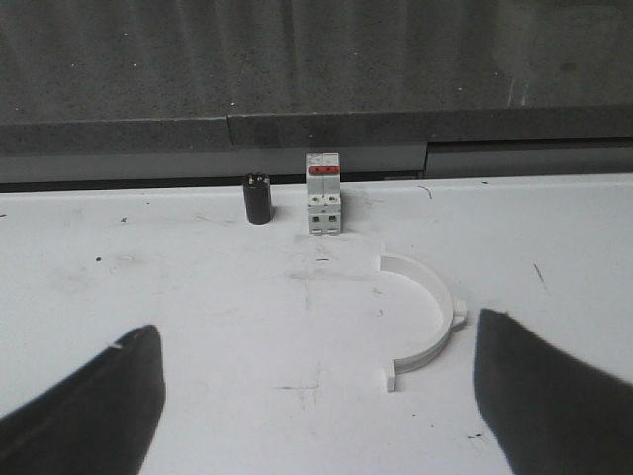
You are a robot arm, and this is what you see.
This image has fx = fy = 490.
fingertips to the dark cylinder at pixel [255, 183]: 41 cm
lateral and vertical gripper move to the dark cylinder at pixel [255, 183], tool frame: 7 cm to the left / 7 cm down
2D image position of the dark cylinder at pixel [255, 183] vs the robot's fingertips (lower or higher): higher
